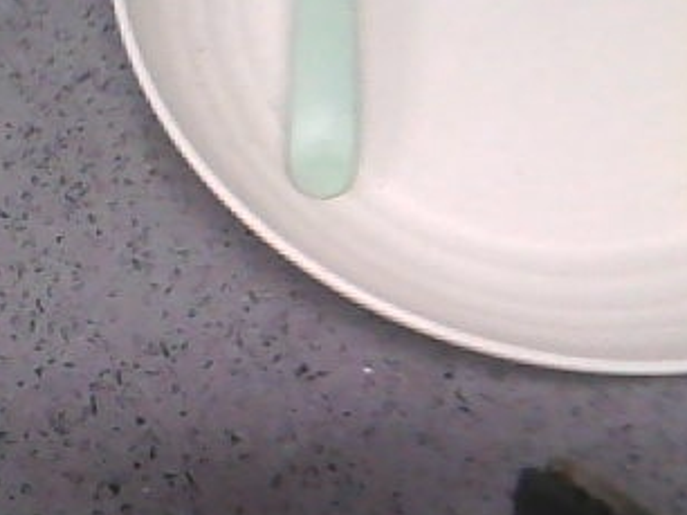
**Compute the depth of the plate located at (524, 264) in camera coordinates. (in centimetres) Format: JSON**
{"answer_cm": 27}

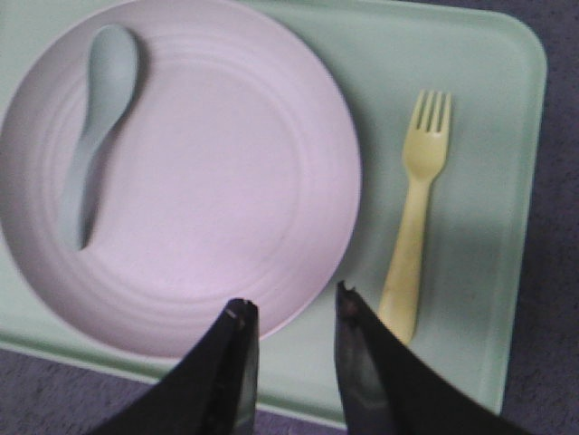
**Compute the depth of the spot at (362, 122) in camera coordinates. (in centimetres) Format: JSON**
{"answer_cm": 28}

